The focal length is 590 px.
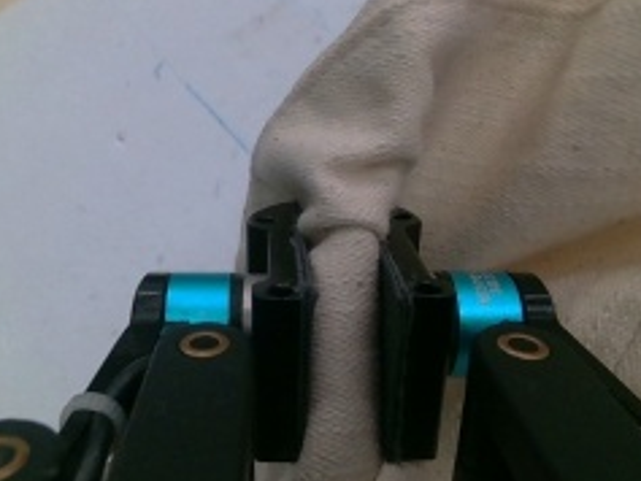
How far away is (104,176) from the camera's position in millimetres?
211

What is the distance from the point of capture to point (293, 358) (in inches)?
3.21

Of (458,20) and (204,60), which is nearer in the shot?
(458,20)

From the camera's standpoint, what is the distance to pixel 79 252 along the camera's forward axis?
198 mm

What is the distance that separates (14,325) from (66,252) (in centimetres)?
3.0

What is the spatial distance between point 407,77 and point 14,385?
154 millimetres

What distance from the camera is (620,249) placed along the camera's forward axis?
138 mm

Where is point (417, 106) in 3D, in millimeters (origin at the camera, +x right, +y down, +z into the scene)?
(18, -25, 109)

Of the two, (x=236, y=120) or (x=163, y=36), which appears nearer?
(x=236, y=120)

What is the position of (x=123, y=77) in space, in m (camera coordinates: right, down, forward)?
(-0.082, -0.068, 0.235)

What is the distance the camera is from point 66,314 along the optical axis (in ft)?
0.613

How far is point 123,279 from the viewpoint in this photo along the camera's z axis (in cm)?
18.8

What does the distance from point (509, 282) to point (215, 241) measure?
0.384 feet

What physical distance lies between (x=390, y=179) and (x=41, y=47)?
0.734 feet

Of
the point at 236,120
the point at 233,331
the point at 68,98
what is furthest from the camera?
the point at 68,98

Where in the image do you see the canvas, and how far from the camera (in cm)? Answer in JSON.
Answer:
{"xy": [347, 236], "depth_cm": 9.7}

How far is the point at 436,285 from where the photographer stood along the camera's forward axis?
82mm

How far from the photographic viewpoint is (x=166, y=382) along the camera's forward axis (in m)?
0.065
